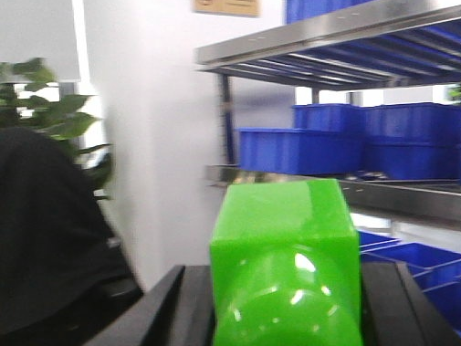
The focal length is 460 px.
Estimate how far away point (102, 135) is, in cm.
252.3
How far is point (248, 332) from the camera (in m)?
0.083
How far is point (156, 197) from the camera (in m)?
2.114
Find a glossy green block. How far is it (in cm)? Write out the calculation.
Position in the image: (284, 241)
Endpoints: (212, 293), (361, 291)
Apparent size = √((361 − 212)² + (293 − 291)²) = 149 px
True size ≈ 3.0 cm
Depth = focal length × true size ÷ apparent size = 460 × 3.0 ÷ 149 = 9.3 cm
